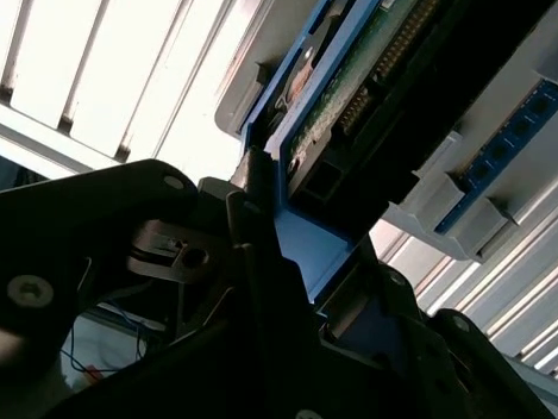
> In terms of distance from the camera, does the spot at pixel column 158, row 32 exceed the spot at pixel column 413, row 249?
[A] Yes
[B] No
[B]
> what depth is the spot at pixel column 237, row 205 at
[A] 0.113 meters
[B] 0.463 meters
[C] 0.181 meters
[D] 0.289 meters
[A]
> Between the spot at pixel column 446, row 293 and the spot at pixel column 333, row 226, how far is it?
[A] 0.443 meters
[B] 0.093 meters
[C] 0.263 meters
[D] 0.156 meters
[C]
> What depth would a depth sensor at the camera report for the spot at pixel column 10, row 29?
[A] 0.154 meters
[B] 0.272 meters
[C] 0.479 meters
[B]
> Give me the difference in range between the spot at pixel column 446, row 293 and the spot at pixel column 333, row 226, the first being farther.
[A] 0.108 meters
[B] 0.230 meters
[B]
> So how far away from us is the spot at pixel column 30, row 338 in this picture?
[A] 0.116 meters
[B] 0.063 meters
[B]
> I want to know how far the spot at pixel column 413, row 249 is from the spot at pixel column 237, row 205.
[A] 0.255 meters
[B] 0.731 meters
[C] 0.432 meters
[D] 0.151 meters
[A]
